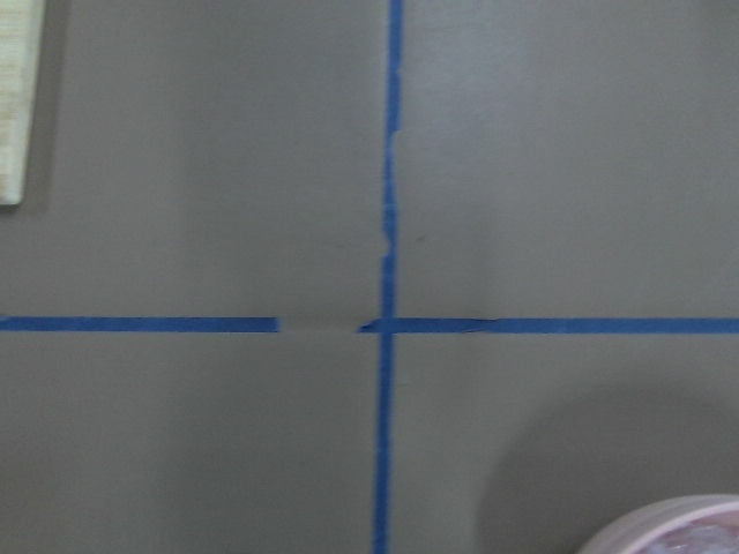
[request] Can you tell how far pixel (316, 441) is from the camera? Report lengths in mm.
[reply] 345 mm
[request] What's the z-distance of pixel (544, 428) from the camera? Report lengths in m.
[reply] 0.341 m
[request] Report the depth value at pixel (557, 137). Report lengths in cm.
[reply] 36.2 cm
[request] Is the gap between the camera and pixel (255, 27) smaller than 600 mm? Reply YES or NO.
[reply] YES
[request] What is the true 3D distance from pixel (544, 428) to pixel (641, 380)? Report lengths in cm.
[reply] 7.0 cm
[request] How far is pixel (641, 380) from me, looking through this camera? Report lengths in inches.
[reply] 13.5 in
